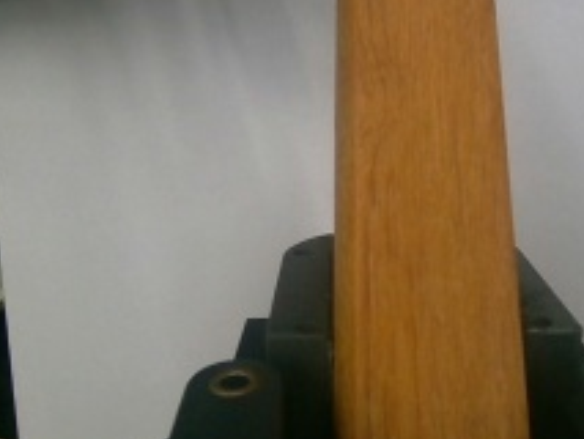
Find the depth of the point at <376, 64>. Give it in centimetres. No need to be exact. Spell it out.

nine centimetres

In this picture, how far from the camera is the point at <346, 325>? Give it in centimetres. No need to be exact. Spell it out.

eight centimetres

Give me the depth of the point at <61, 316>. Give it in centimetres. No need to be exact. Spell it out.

twenty-nine centimetres

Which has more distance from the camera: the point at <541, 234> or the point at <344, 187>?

the point at <541, 234>

